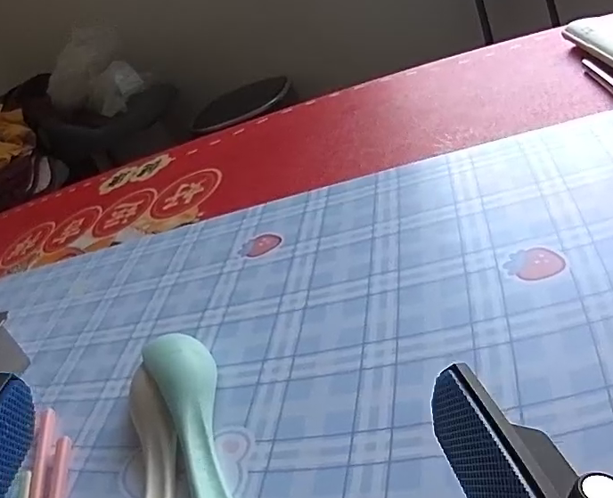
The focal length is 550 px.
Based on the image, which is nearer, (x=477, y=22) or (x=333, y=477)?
(x=333, y=477)

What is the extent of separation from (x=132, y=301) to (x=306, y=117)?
266 mm

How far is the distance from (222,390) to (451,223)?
154 millimetres

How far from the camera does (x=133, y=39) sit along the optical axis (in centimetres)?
126.6

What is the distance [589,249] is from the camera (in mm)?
241

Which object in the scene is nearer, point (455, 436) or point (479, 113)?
point (455, 436)

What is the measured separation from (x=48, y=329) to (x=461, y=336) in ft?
0.989

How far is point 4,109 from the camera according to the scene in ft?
3.544

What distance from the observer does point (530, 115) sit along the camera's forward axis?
0.367m

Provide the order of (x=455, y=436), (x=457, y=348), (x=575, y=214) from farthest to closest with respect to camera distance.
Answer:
(x=575, y=214), (x=457, y=348), (x=455, y=436)

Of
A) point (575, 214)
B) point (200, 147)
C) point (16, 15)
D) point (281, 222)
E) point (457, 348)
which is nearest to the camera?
point (457, 348)

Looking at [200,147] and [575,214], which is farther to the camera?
[200,147]

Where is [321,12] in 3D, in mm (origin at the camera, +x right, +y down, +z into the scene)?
(45, -539, 1180)

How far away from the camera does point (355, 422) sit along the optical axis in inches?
8.58

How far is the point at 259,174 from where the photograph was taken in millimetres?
467

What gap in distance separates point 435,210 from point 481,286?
0.257 ft

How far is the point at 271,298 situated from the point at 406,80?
30.4 cm

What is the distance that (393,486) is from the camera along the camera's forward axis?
186mm

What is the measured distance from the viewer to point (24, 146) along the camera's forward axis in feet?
3.416

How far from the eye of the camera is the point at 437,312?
25.3 cm

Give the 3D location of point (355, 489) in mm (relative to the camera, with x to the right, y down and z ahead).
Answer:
(20, 89, 191)

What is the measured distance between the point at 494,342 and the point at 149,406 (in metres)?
0.159

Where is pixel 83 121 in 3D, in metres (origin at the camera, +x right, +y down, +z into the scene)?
(-0.485, -0.282, 1.116)
